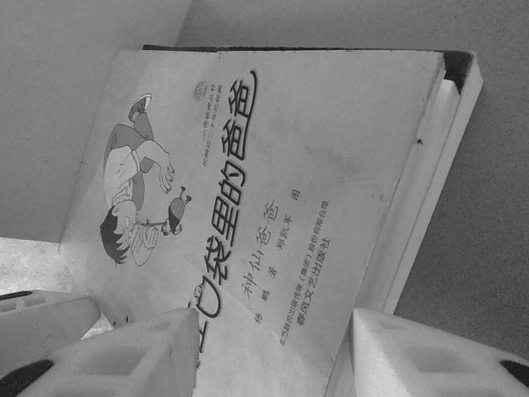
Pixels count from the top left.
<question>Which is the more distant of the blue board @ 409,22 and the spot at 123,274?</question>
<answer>The spot at 123,274.</answer>
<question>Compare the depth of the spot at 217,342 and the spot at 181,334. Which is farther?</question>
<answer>The spot at 217,342.</answer>
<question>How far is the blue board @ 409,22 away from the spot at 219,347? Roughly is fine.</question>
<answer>15 cm.</answer>
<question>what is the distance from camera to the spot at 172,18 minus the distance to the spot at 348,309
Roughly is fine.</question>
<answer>15 cm.</answer>
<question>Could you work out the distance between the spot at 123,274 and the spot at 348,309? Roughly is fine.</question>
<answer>12 cm.</answer>
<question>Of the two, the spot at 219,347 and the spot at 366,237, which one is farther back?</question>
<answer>The spot at 219,347.</answer>
